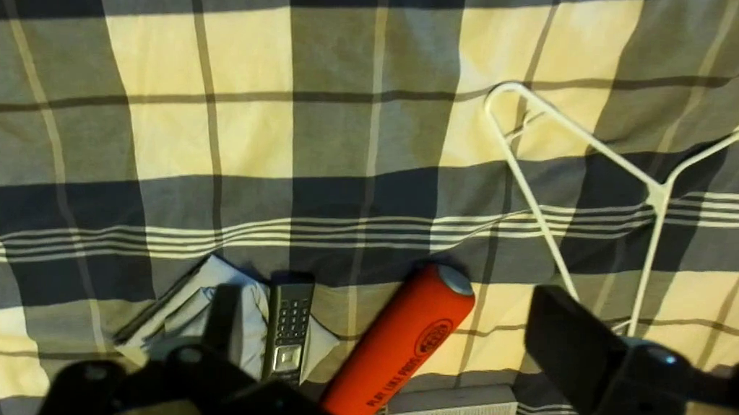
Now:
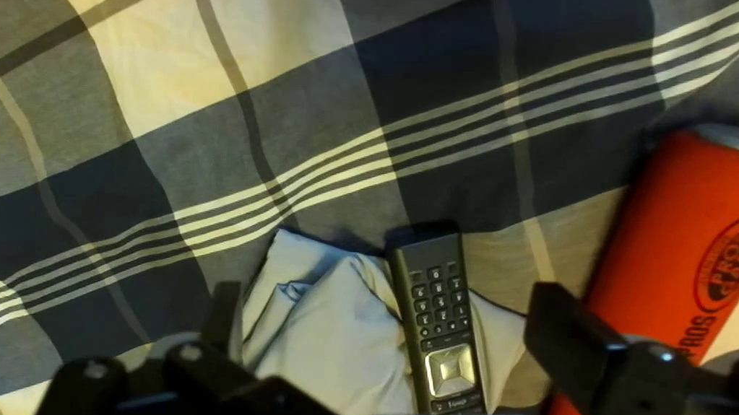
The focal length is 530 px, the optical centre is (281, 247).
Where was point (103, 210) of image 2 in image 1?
[96, 212]
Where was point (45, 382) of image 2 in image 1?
[2, 309]
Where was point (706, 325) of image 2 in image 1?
[415, 362]
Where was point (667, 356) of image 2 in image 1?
on the gripper
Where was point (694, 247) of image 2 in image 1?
[420, 326]
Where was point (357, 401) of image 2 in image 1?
hidden
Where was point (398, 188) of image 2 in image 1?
[288, 250]
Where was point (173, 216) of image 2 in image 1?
[144, 228]
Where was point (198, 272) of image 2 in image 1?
[148, 265]
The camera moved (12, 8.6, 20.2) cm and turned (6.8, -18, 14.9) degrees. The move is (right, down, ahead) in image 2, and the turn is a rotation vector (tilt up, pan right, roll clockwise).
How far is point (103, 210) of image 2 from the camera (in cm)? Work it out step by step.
In image 1: (96, 212)
Lens distortion: small
Without the rotation = (96, 212) rotated by (-6.8, 18, -14.9) degrees = (273, 300)
Shift in x = 273 − 103 = 170 px
Pixels from centre = 273 − 281 = -8 px
Depth = (focal length × move right − pixels from centre × move ahead) ÷ shift = (530 × 12 − (-8) × 20.2) ÷ 170 = (6360 − (-161.6)) ÷ 170 = 6521.6 ÷ 170 = 38.4 cm
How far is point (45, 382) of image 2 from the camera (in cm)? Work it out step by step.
In image 1: (2, 309)
Lens distortion: small
Without the rotation = (2, 309) rotated by (-6.8, 18, -14.9) degrees = (214, 409)
Shift in x = 214 − 45 = 169 px
Pixels from centre = 214 − 281 = -67 px
Depth = (focal length × move right − pixels from centre × move ahead) ÷ shift = (530 × 12 − (-67) × 20.2) ÷ 169 = (6360 − (-1353.4)) ÷ 169 = 7713.4 ÷ 169 = 45.6 cm
